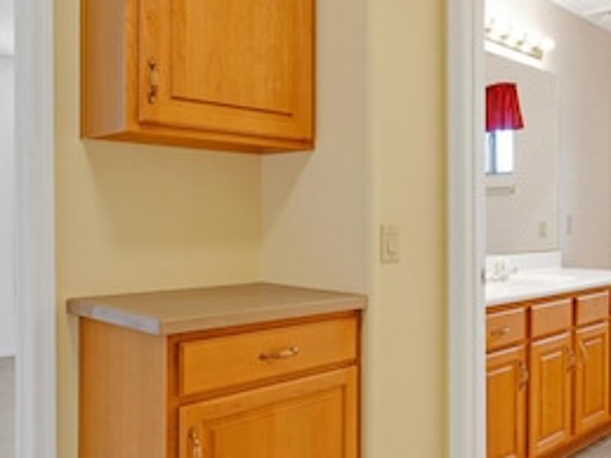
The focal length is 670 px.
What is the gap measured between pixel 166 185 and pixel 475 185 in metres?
1.05

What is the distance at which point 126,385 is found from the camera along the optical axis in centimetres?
195

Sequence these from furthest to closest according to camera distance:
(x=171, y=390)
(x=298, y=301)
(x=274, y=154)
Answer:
(x=274, y=154) → (x=298, y=301) → (x=171, y=390)

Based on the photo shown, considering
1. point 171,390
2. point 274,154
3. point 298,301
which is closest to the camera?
point 171,390

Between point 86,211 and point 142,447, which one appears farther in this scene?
point 86,211

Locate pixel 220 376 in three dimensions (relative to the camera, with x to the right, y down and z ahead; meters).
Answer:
(-0.20, 0.39, 1.85)

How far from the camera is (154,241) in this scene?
2392 mm

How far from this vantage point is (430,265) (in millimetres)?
2336

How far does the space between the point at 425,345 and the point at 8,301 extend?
200 inches

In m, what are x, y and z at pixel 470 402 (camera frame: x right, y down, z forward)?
(0.60, 0.63, 2.35)

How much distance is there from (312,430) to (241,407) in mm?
279

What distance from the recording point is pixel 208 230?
8.27 ft

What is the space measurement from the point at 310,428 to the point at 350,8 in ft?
4.39

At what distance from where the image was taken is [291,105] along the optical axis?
91.3 inches

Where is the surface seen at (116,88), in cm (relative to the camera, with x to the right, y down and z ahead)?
(-49, -39, 204)

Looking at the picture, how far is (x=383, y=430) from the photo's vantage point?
2201mm

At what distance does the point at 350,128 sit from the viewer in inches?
88.0

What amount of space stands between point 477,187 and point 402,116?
38 centimetres

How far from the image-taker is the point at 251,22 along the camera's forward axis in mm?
2227

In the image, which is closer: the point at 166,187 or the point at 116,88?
the point at 116,88

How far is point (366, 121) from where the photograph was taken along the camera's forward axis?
217cm

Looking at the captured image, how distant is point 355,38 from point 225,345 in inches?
41.6

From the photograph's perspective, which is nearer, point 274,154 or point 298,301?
point 298,301
